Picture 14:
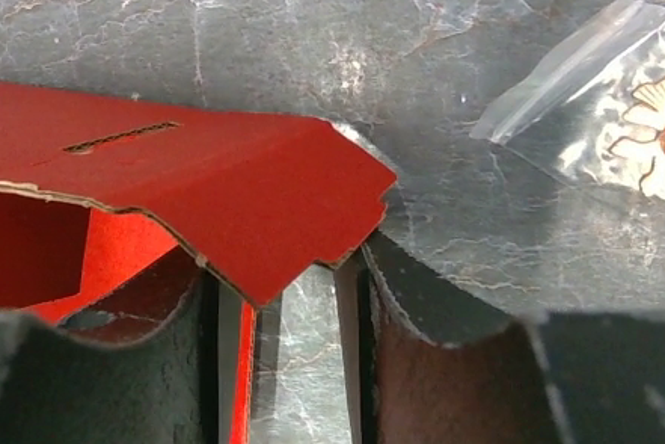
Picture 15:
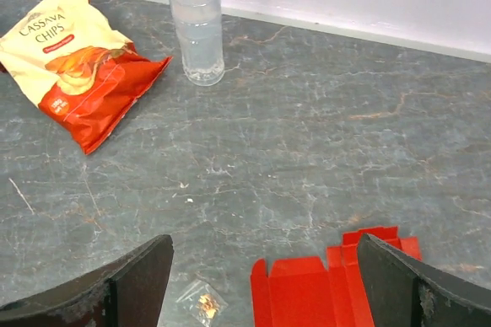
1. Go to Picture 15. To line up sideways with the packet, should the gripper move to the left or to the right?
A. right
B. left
B.
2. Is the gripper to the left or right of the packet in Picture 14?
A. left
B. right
A.
